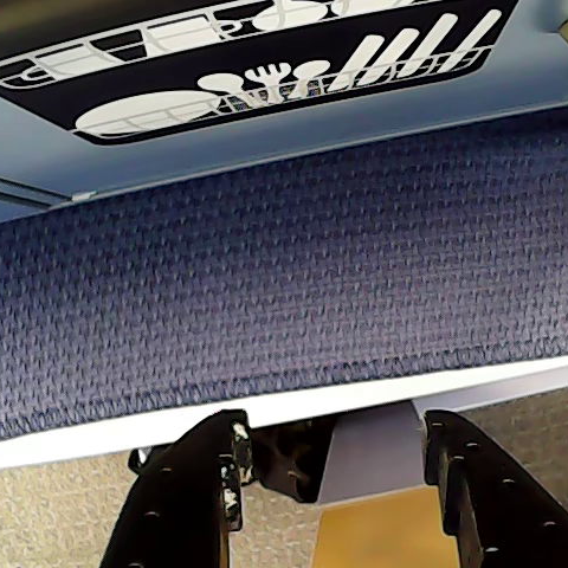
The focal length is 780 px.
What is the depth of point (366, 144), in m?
0.285
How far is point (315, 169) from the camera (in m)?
0.284
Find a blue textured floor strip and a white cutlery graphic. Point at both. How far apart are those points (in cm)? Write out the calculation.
Blue textured floor strip: pixel (303, 271), depth ≈ 28.8 cm
White cutlery graphic: pixel (266, 76), depth ≈ 19.8 cm
Gap across the image ≈ 5.0 cm
Depth gap = 28.8 - 19.8 = 9.0 cm
Total distance = sqrt(gap across the image^2 + depth gap^2) = sqrt(5.0^2 + 9.0^2) = 10.3 cm
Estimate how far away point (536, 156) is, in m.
0.286
